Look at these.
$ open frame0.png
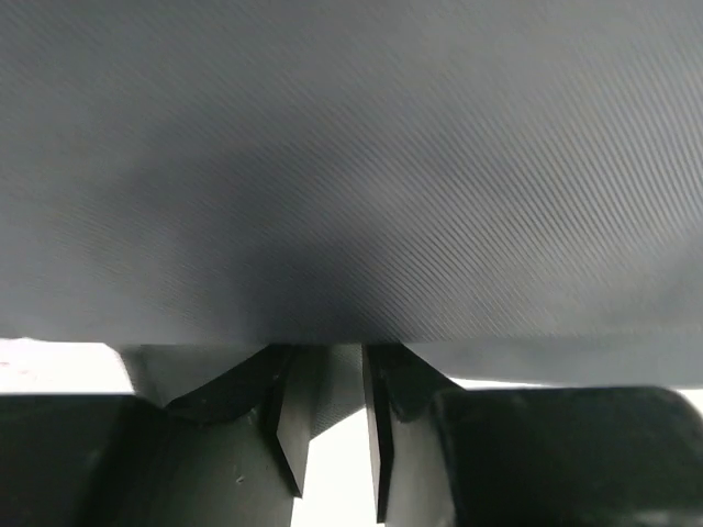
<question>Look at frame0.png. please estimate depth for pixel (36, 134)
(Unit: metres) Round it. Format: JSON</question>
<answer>{"value_m": 0.10}</answer>
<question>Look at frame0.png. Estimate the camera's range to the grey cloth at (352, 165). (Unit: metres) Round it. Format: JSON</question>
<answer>{"value_m": 0.10}</answer>
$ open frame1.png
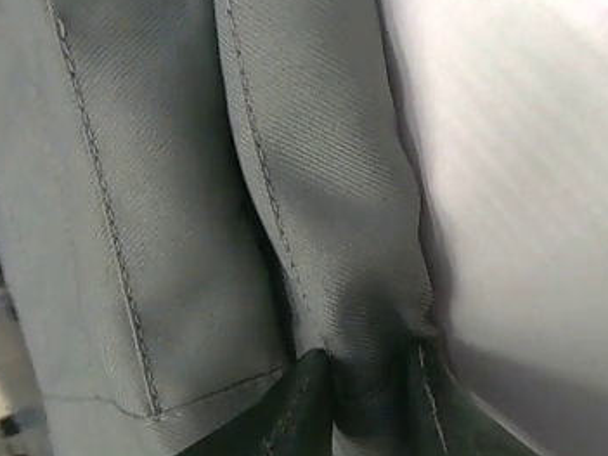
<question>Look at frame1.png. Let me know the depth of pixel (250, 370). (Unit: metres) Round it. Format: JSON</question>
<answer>{"value_m": 0.16}</answer>
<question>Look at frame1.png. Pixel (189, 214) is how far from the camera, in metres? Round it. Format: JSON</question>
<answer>{"value_m": 0.15}</answer>
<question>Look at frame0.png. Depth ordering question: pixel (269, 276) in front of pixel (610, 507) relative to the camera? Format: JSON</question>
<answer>{"value": false}</answer>
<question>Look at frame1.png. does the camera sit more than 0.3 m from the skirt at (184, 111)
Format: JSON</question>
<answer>{"value": false}</answer>
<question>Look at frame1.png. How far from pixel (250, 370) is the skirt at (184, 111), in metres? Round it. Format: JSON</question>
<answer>{"value_m": 0.06}</answer>
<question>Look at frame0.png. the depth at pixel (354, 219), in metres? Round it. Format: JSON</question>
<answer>{"value_m": 0.11}</answer>
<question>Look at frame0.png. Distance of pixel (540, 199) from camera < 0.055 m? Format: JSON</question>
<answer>{"value": false}</answer>
